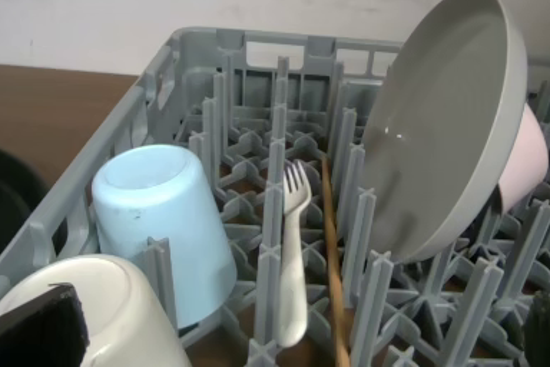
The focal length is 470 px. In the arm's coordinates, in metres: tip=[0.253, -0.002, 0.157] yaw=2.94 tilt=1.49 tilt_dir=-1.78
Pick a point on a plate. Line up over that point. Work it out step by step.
Plate: pixel (444, 129)
Where the gripper would land: below the picture
Error right in the picture: about 0.100 m
Error up in the picture: about 0.215 m
Picture right, in the arm's axes = (cos(yaw), sin(yaw)) = (cos(2.94), sin(2.94)) = (-0.980, 0.200)
Picture up, in the arm's axes = (-sin(yaw), cos(yaw)) = (-0.200, -0.980)
Move = error right * picture right + error up * picture up = 0.100 * (-0.980, 0.200) + 0.215 * (-0.200, -0.980) = (-0.141, -0.191) m
Target = tip + move = (0.253, -0.002) + (-0.141, -0.191) = (0.112, -0.193) m
Length of the move = sqrt((-0.141)^2 + (-0.191)^2) = 0.237 m
Lined up to begin with (within 0.02 m)? 0.237 >= 0.02, so no
